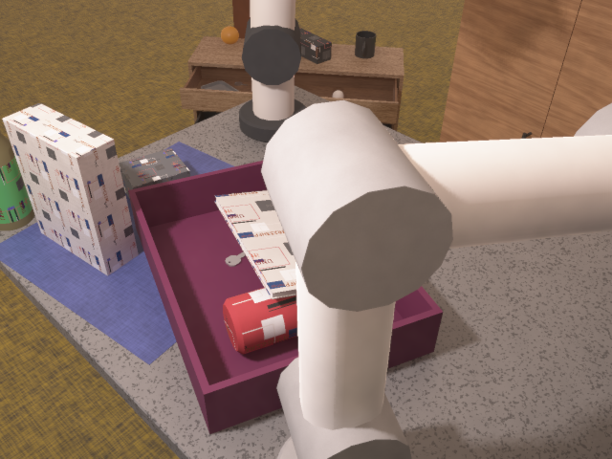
**Work out how far the box at 74,185 is from the camera's viewpoint. Answer in mm. A rough figure will do.**
794

**Say the depth of pixel 197,199. Answer in mm. A rough figure will do.**
968

**Give me the range from the camera to pixel 519,215. Answer in mm. A rough figure will do.**
401

**depth of pixel 220,158 relative to pixel 244,444, how much more
Answer in mm. A rough figure will do.**
455

**Is pixel 116,221 nearer to the camera than pixel 406,399, or the other way round?**
pixel 406,399

**How far is pixel 428,147 from where the picture was taken (mm)? A rough figure will do.**
395

